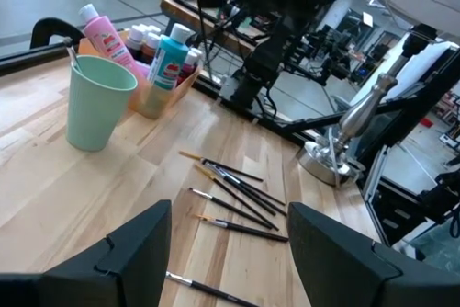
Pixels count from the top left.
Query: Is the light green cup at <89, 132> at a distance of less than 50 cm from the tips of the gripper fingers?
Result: yep
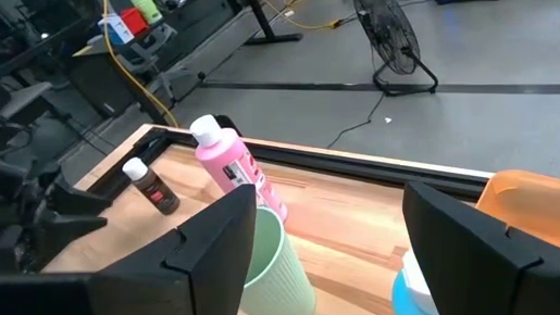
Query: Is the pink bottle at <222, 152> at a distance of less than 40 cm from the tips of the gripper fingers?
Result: yep
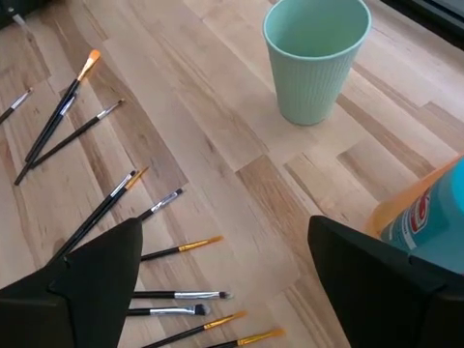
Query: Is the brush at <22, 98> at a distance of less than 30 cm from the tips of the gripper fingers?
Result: nope
